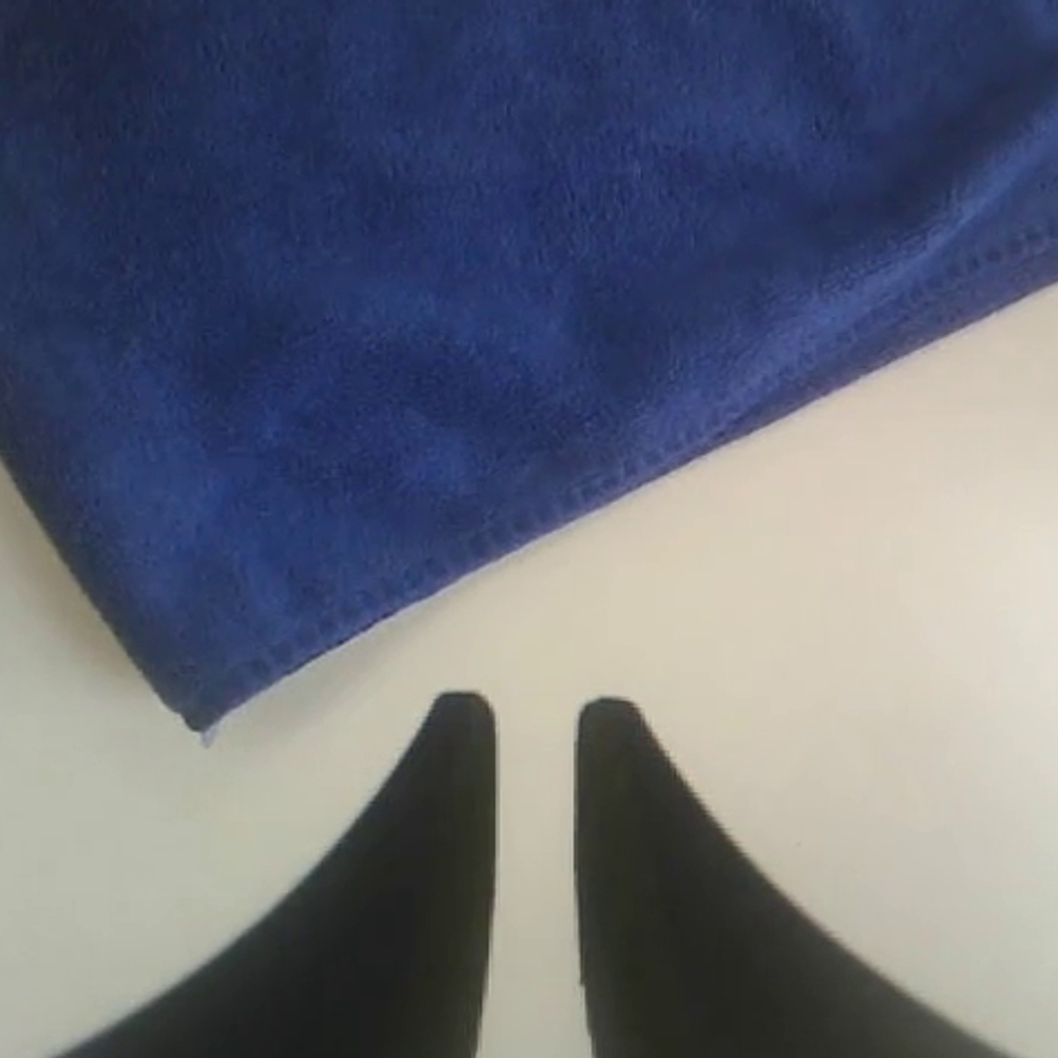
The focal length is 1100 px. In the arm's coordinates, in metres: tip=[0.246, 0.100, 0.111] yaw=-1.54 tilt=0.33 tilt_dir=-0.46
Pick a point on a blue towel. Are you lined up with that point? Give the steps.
Blue towel: pixel (311, 300)
Going straight down, the gripper lands at: (440, 618)
Gap right in the picture ≈ -0.026 m
Gap up in the picture ≈ 0.062 m
Picture right, in the arm's axes = (cos(yaw), sin(yaw)) = (cos(-1.54), sin(-1.54)) = (0.031, -1.000)
Picture up, in the arm's axes = (-sin(yaw), cos(yaw)) = (1.000, 0.031)
Move = gap right × picture right + gap up × picture up = -0.026 × (0.031, -1.000) + 0.062 × (1.000, 0.031) = (0.061, 0.028) m
Goal = tip + move = (0.246, 0.100) + (0.061, 0.028) = (0.307, 0.128) m
Distance to move = √(0.061² + 0.028²) = 0.067 m
Lined up (within 0.02 m)? 0.067 ≥ 0.02, so no
